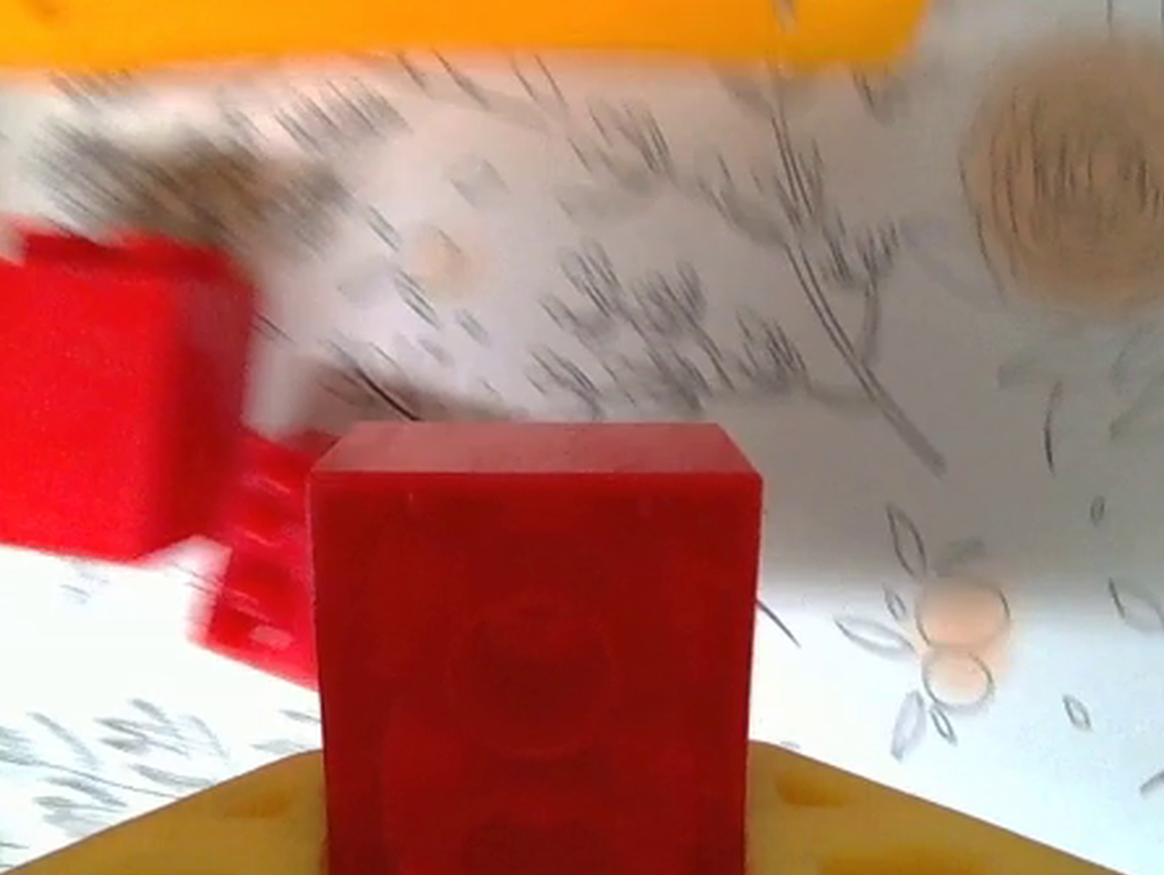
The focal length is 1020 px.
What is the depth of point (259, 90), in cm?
15.7
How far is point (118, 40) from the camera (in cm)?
12.5
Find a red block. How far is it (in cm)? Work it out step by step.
Position in the image: (541, 586)
Endpoints: (324, 730), (745, 730)
Span in pixels = 745 - 324 = 421 px
Physical span: about 2.9 cm
Depth = focal length * physical span / span in pixels = 1020 * 2.9 / 421 = 7.0 cm
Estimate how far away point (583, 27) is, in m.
0.119
